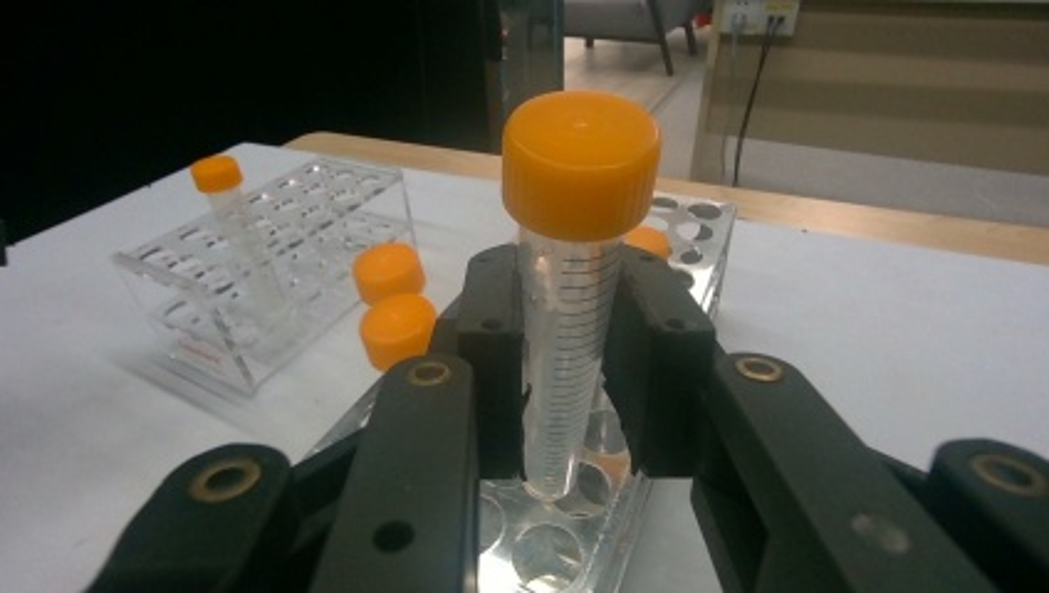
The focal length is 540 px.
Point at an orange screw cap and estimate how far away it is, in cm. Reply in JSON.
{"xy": [387, 265], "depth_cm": 16.4}
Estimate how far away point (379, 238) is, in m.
0.37
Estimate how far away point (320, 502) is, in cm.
6.7
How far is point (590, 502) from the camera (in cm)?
15.6
